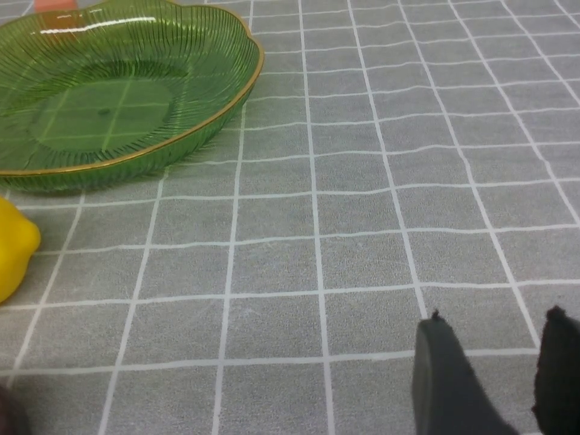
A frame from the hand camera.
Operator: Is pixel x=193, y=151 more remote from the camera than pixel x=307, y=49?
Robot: no
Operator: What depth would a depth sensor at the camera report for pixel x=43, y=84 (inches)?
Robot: around 17.3 inches
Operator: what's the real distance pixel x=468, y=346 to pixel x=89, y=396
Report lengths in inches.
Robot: around 6.7 inches
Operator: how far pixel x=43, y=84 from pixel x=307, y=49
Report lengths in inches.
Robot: around 8.6 inches
